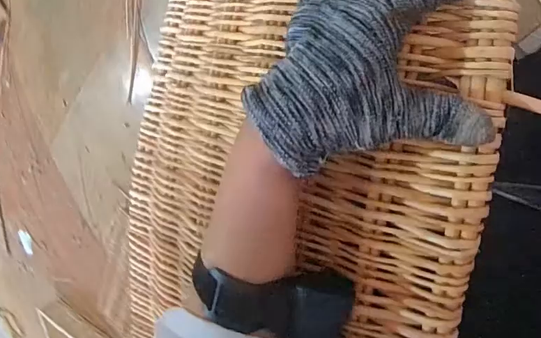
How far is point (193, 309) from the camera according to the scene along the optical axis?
0.894 ft

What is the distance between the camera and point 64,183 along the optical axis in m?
1.21

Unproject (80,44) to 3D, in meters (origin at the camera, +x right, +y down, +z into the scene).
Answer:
(-0.527, -0.300, 1.041)

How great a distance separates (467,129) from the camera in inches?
7.55

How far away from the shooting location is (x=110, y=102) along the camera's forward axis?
1013 mm

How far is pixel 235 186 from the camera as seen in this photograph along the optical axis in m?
0.24

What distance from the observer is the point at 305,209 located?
29.4 centimetres

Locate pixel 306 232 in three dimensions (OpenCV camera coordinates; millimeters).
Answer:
(24, 44, 294)

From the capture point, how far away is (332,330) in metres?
0.28

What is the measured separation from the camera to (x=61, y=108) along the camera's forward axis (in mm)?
1143

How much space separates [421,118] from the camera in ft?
0.66
